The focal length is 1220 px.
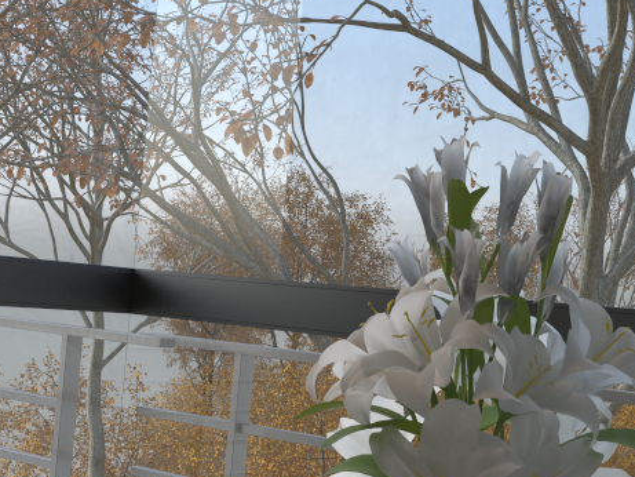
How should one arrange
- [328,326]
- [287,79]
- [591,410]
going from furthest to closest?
[287,79]
[328,326]
[591,410]

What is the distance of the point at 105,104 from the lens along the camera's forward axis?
1452cm

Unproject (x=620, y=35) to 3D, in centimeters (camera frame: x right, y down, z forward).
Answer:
(305, -205, 1221)

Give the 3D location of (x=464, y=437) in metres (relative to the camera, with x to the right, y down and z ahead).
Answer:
(0.16, 0.22, 1.33)

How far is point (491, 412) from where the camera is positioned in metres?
1.62

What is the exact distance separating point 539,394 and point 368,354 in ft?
0.66

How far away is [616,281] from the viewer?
14.2 metres

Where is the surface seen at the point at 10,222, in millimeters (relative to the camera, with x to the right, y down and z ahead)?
(-1210, -59, 4956)

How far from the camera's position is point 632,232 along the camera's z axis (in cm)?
1576

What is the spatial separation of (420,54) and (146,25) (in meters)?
8.23

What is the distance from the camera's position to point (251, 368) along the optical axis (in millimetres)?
7191

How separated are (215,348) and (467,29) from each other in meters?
3.35

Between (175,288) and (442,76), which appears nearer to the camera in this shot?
(175,288)

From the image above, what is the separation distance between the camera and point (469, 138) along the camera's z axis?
443 cm

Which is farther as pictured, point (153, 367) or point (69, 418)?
point (69, 418)

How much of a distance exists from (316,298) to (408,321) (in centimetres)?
84

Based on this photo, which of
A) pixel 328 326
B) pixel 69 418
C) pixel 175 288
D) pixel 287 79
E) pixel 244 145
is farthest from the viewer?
pixel 244 145

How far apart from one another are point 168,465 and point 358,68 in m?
51.0

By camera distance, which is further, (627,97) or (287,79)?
(627,97)

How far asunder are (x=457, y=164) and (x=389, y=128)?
127 inches

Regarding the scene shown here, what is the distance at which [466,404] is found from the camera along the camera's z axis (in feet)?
4.47

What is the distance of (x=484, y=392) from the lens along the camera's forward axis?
4.19 ft

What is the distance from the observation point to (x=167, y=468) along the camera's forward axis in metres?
52.1
